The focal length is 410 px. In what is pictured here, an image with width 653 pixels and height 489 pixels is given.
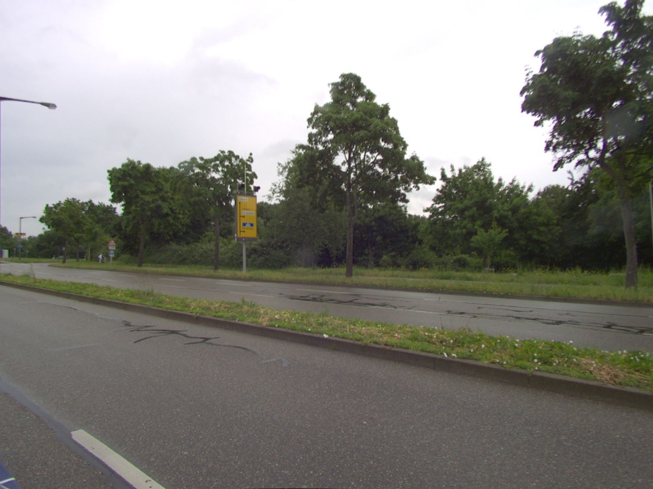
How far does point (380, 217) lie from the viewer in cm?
4195

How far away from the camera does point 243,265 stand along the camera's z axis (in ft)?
120

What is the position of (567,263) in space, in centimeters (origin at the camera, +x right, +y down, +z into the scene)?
(2183, 163, 3882)

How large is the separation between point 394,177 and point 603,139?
941 cm

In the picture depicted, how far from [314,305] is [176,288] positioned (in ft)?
29.2

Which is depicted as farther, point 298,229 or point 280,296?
point 298,229

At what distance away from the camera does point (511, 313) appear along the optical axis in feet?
35.1

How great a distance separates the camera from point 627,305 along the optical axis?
1381cm

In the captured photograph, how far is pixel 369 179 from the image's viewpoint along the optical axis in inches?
850

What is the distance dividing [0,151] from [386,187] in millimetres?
21312

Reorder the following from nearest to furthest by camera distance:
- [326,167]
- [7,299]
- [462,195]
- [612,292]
1. [7,299]
2. [612,292]
3. [326,167]
4. [462,195]

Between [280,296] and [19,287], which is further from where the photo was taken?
[19,287]

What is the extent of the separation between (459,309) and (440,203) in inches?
1244

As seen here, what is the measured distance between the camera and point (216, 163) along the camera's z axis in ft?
93.5

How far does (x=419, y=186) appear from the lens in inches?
905

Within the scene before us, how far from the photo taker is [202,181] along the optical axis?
30.0 meters

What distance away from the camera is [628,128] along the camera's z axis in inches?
538

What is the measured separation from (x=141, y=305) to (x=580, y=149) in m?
16.8

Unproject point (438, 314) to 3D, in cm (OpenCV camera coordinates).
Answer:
(272, 166, 1018)

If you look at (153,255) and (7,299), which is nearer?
(7,299)

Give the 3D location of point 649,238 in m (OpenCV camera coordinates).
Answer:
(24.35, -0.41, 32.75)

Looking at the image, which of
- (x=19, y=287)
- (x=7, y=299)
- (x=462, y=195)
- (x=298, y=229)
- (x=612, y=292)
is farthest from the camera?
(x=462, y=195)

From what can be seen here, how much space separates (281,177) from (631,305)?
1133 inches
